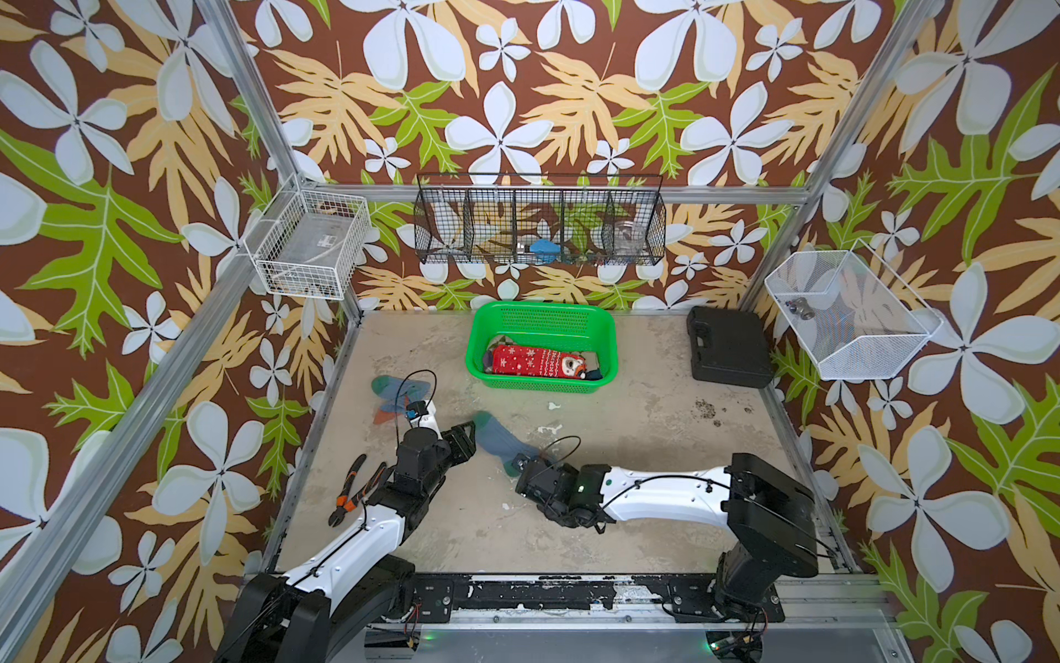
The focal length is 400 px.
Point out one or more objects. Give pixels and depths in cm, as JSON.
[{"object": "brown argyle sock", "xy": [502, 339], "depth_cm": 111.4}, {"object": "cream purple striped sock", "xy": [593, 372], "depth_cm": 105.4}, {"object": "red christmas sock", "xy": [505, 359], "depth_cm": 106.0}, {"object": "white mesh basket", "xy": [853, 317], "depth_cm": 83.1}, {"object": "white wire basket", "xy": [306, 245], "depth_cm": 86.2}, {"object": "orange black pliers", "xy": [347, 499], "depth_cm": 87.2}]
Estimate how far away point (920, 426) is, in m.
0.684
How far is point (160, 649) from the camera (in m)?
0.593
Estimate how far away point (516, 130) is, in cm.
85.2
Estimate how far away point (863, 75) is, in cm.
78.2
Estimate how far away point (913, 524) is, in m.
0.696
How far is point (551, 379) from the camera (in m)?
1.023
